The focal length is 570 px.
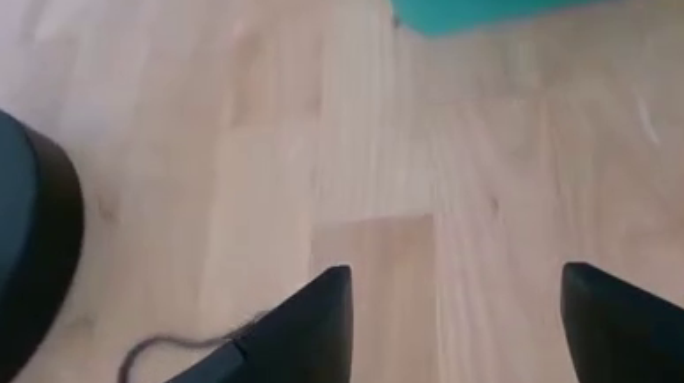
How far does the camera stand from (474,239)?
0.656ft

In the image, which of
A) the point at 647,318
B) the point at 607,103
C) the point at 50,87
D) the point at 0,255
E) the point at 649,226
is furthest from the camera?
the point at 50,87

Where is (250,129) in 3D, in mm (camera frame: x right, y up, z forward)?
(-39, 27, 256)

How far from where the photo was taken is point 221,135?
0.854ft

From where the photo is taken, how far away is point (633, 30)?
0.689 feet

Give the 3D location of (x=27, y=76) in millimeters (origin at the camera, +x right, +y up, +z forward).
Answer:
(-168, 62, 324)

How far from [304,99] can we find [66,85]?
0.139 m

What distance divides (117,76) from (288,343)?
0.854 feet

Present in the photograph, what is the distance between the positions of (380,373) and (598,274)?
11.3 cm

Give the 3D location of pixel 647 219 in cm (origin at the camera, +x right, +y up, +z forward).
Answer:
(10.2, -1.0, 18.1)

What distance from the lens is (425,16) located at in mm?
230

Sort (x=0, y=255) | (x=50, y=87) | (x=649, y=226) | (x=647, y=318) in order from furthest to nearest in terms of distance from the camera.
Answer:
(x=50, y=87)
(x=0, y=255)
(x=649, y=226)
(x=647, y=318)

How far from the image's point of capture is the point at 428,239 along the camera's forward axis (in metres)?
0.206

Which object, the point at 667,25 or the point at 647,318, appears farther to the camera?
the point at 667,25

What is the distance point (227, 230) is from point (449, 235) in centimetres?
9.1

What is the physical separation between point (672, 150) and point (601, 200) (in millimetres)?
30

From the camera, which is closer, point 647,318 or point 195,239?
point 647,318

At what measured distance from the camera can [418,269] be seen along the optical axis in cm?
20.3

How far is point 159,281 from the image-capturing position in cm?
23.9

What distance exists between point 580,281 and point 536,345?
0.308 ft

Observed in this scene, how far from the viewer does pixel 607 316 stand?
83 millimetres

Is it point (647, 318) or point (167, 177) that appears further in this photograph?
point (167, 177)

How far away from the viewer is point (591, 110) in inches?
8.01
